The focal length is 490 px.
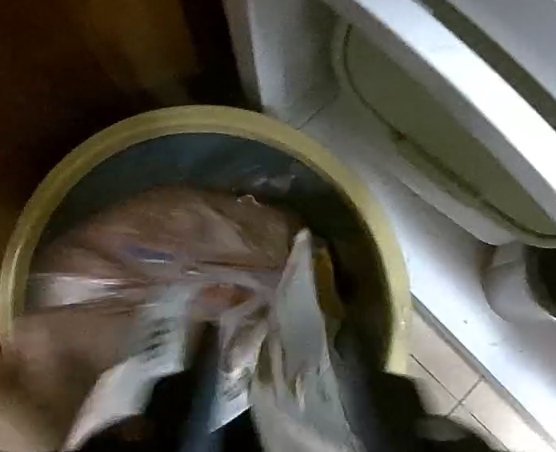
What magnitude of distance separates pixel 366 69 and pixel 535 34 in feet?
0.475

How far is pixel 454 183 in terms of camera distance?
22.3cm

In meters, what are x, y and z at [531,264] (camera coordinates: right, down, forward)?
(0.166, 0.026, 0.290)

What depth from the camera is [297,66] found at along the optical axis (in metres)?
0.286

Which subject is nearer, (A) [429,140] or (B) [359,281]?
(A) [429,140]

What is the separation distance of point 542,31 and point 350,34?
0.155 m

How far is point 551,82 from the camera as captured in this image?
0.091 meters

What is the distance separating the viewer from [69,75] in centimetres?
24.1

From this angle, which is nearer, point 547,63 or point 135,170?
point 547,63

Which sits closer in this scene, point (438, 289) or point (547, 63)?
point (547, 63)

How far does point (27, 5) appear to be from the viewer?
0.596ft

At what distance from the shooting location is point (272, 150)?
286 millimetres

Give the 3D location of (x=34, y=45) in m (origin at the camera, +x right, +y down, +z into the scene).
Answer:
(-0.119, -0.087, 0.205)

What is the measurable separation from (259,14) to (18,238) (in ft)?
0.605

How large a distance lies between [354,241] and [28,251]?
0.195 meters

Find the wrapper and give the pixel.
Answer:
[153, 290]

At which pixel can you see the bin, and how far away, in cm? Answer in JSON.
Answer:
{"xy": [25, 250], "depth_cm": 26.1}

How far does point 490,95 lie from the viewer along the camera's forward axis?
0.336 feet

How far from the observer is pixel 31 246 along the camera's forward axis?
10.51 inches
